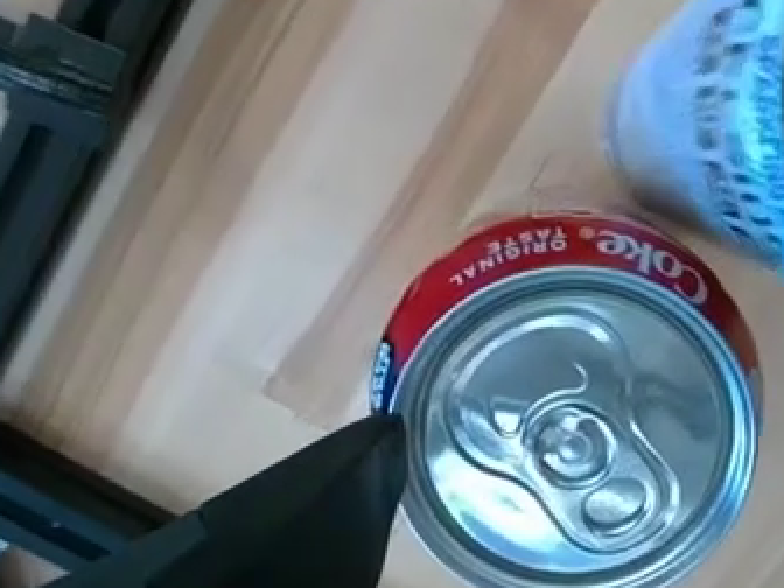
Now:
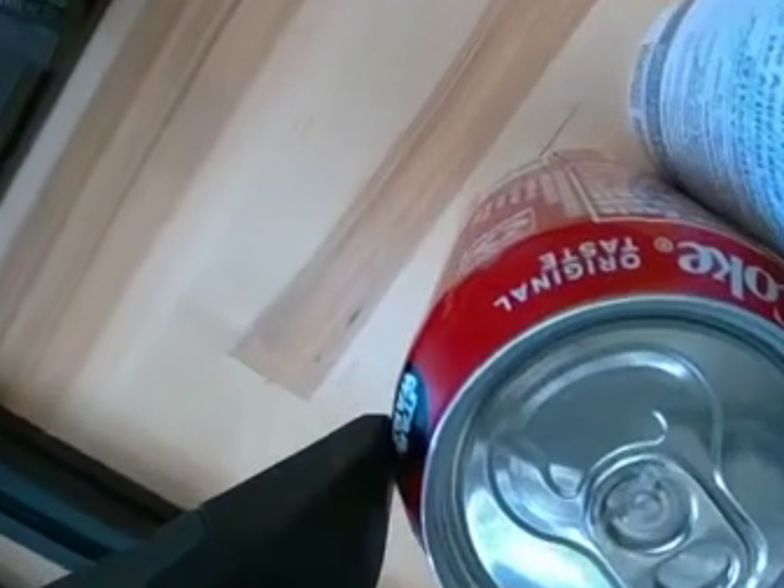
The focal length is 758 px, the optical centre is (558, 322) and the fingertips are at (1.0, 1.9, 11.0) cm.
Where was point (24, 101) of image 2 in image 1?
[79, 176]
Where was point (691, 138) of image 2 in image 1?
[637, 157]
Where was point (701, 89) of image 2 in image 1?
[642, 113]
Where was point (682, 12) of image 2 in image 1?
[634, 58]
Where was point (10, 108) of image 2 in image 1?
[68, 181]
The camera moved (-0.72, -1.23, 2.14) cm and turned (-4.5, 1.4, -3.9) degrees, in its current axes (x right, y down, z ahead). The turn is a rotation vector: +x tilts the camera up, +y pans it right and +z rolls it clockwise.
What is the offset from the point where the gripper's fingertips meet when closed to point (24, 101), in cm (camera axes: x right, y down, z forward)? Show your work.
Match in image 1: (79, 176)
Lens distortion: small
Without the rotation = (79, 176) rotated by (4.5, -1.4, 3.9) degrees = (56, 76)
Shift in x = 56 − 24 = 32 px
Pixels from centre = 56 − 558 = -502 px
Depth = (focal length × move right − pixels from centre × move ahead) ÷ shift = (758 × (-0.72) − (-502) × 2.14) ÷ 32 = (-545.76 − (-1074.28)) ÷ 32 = 528.52 ÷ 32 = 16.5 cm
Right of the camera = (x − centre x) × depth ÷ focal length = (24 − 558) × 16.5 ÷ 758 = -11.6 cm
Down from the camera = (y − centre y) × depth ÷ focal length = (101 − 322) × 16.5 ÷ 758 = -4.8 cm
From the fingertips = (right, down, depth) − fingertips = (-11.6, -4.8, 16.5) − (1.0, 1.9, 11.0) = (-12.6, -6.7, 5.5) cm
Would closing now pinch that exact spot? no
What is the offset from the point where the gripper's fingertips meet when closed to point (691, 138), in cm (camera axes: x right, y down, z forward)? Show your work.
Match in image 1: (637, 157)
Lens distortion: small
Without the rotation = (637, 157) rotated by (4.5, -1.4, 3.9) degrees = (633, 99)
Shift in x = 633 − 691 = -58 px
Pixels from centre = 633 − 558 = 75 px
Depth = (focal length × move right − pixels from centre × move ahead) ÷ shift = (758 × (-0.72) − 75 × 2.14) ÷ (-58) = (-545.76 − 160.5) ÷ (-58) = -706.26 ÷ (-58) = 12.2 cm
Right of the camera = (x − centre x) × depth ÷ focal length = (691 − 558) × 12.2 ÷ 758 = 2.1 cm
Down from the camera = (y − centre y) × depth ÷ focal length = (138 − 322) × 12.2 ÷ 758 = -3.0 cm
From the fingertips = (right, down, depth) − fingertips = (2.1, -3.0, 12.2) − (1.0, 1.9, 11.0) = (1.1, -4.9, 1.2) cm
Would closing now pinch that exact spot? no
